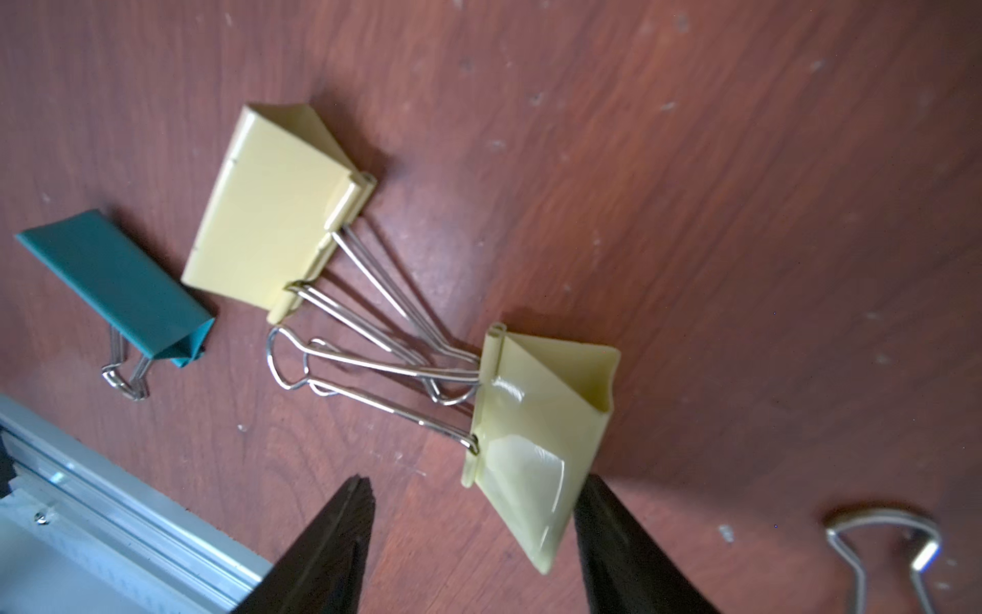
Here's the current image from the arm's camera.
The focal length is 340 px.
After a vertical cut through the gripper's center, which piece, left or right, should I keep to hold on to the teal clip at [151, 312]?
left

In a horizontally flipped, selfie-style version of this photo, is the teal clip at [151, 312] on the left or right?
right

